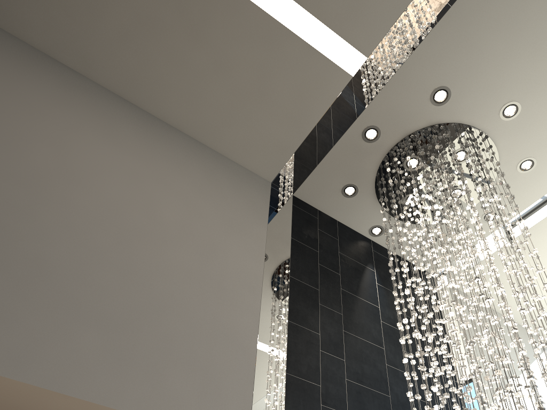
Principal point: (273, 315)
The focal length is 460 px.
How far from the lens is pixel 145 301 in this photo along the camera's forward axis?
3464 millimetres

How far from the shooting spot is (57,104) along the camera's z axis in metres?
4.01

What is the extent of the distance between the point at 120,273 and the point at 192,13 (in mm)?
2357

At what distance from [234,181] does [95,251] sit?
6.35ft

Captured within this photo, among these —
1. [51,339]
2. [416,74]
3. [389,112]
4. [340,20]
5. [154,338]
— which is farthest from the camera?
[389,112]

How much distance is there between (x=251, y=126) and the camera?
472cm

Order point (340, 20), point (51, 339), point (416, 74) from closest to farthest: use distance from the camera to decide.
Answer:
point (51, 339) → point (340, 20) → point (416, 74)

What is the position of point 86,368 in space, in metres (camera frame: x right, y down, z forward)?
(-1.20, 0.34, 2.95)

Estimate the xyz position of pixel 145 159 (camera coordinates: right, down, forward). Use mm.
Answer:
(-1189, -1442, 4264)

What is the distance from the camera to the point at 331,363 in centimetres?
426

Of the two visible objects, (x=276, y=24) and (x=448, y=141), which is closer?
(x=276, y=24)

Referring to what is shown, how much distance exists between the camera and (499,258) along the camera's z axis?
19.6ft

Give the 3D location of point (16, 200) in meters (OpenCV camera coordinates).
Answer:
(-1.84, -0.82, 3.30)

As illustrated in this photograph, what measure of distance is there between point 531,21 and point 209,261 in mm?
3378

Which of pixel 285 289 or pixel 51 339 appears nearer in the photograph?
pixel 51 339

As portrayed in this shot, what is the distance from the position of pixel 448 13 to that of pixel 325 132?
1.44 metres

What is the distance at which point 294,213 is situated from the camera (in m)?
5.19

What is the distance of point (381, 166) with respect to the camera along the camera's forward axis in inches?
197

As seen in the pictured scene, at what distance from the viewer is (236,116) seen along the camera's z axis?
4.64 m

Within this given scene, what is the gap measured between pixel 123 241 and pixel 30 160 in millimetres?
917

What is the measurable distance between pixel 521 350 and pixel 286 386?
1.75 m

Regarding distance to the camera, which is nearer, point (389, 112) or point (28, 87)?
point (28, 87)

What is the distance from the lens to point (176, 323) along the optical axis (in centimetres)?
352
